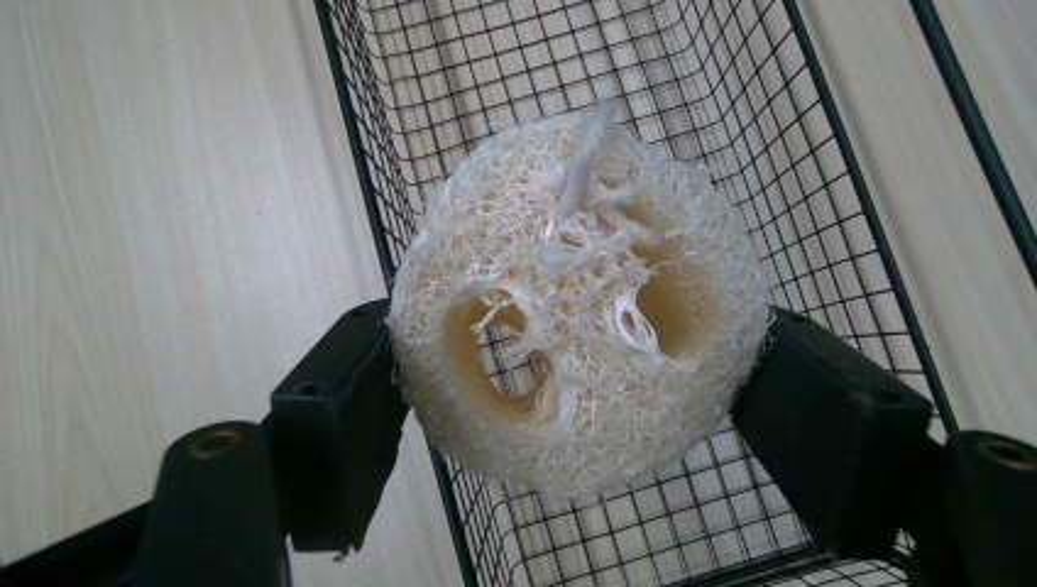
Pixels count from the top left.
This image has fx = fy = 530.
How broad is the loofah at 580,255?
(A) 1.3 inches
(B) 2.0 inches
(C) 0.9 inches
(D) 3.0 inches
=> B
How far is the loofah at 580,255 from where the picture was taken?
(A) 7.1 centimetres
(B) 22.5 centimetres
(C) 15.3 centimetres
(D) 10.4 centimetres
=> A
